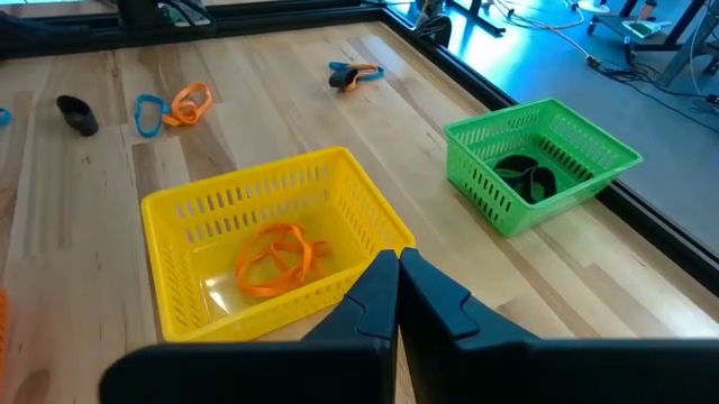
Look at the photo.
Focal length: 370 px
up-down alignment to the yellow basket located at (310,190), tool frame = down: 4 cm
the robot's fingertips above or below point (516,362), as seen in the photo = above
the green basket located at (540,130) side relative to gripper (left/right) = right
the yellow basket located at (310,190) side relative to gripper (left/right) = left
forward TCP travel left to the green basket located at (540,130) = 31 cm
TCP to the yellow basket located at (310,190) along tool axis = 19 cm
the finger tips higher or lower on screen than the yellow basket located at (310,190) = lower
